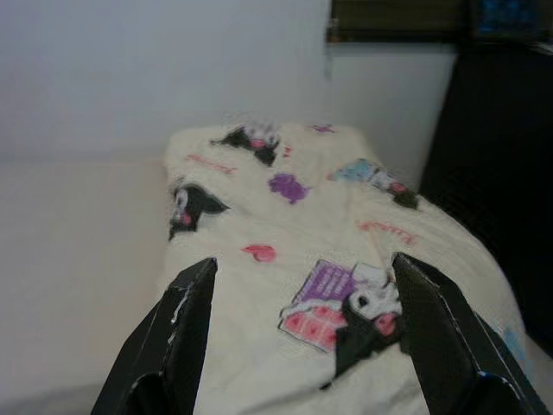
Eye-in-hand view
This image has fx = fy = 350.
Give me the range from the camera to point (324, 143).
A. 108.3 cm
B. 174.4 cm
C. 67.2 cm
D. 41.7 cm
A. 108.3 cm
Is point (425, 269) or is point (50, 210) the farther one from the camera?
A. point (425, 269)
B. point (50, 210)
B. point (50, 210)
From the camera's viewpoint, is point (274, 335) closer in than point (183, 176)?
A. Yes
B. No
A. Yes
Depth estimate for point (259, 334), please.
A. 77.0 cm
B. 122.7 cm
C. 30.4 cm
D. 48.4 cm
D. 48.4 cm
